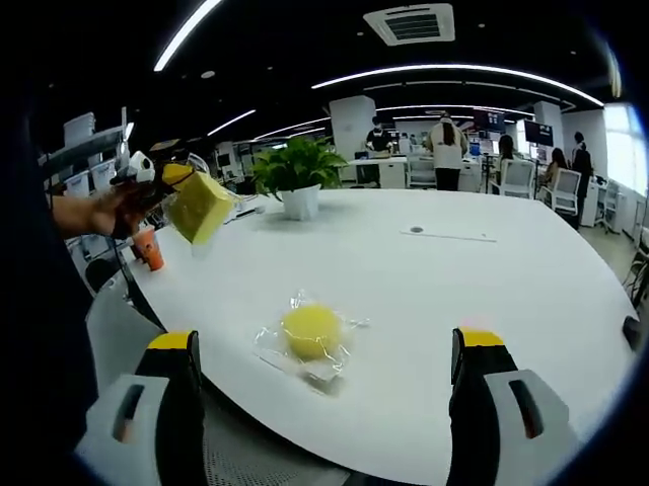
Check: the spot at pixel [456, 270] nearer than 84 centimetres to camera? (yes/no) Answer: yes
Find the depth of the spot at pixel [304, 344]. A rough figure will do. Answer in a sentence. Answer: The camera is 25 centimetres from the spot at pixel [304, 344].
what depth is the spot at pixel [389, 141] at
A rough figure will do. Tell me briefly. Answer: 407 centimetres from the camera.
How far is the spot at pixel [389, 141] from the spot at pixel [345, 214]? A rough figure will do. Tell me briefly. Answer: Best guess: 396 centimetres.
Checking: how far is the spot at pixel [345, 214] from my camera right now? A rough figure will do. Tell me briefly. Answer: Estimated at 88 centimetres.
